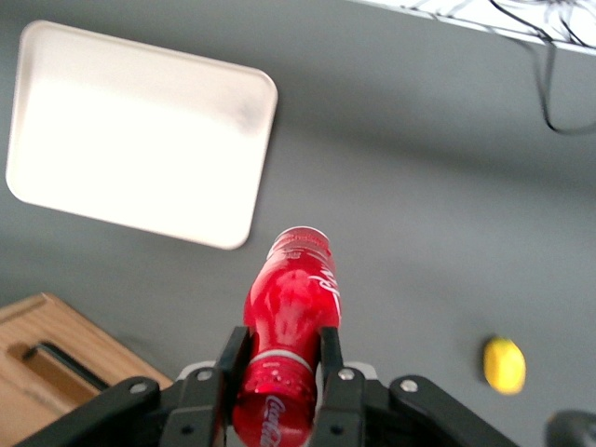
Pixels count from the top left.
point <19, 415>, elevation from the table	0.165 metres
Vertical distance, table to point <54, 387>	0.131 metres
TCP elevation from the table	0.406 metres
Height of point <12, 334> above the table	0.092 metres
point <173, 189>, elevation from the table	0.000 metres
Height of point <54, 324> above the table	0.038 metres
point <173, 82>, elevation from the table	0.000 metres
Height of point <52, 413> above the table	0.155 metres
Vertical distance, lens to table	0.555 metres
